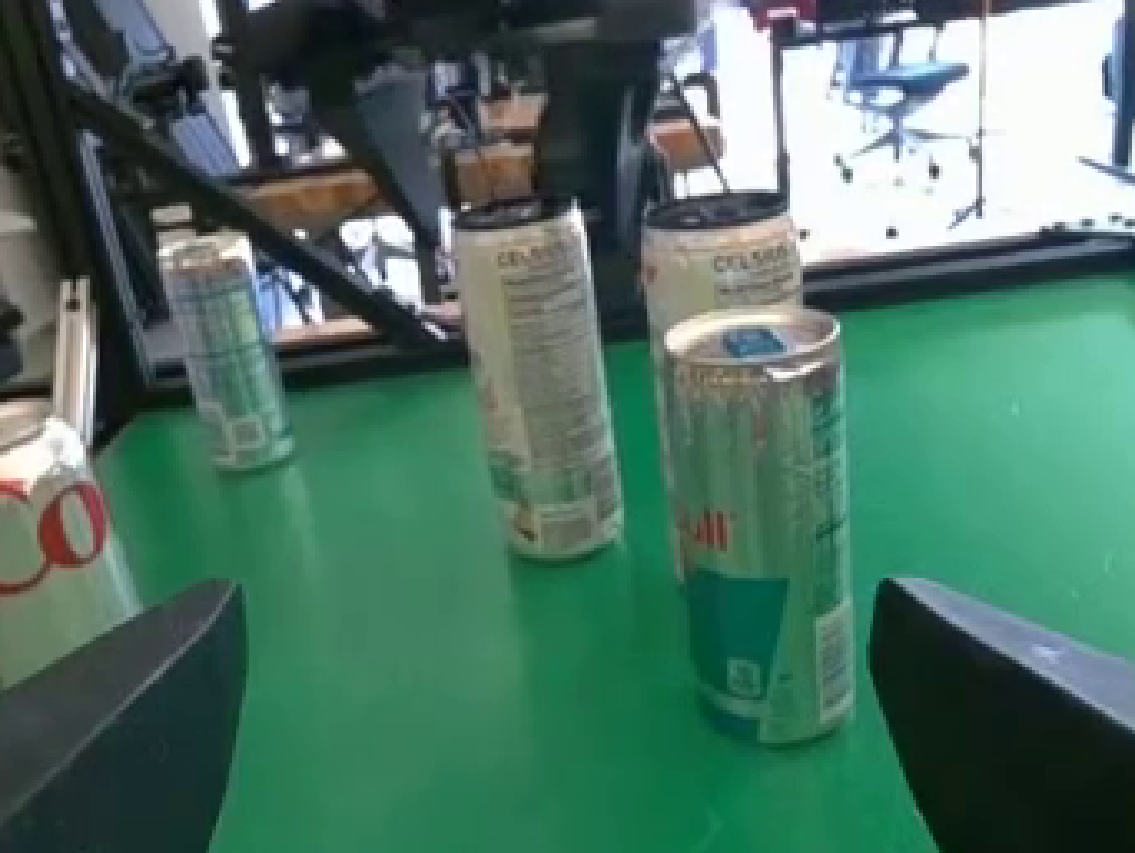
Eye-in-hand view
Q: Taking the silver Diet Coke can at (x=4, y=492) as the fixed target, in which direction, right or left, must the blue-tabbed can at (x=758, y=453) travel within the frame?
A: left
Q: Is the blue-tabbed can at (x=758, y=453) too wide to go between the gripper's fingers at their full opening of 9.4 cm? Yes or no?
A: No
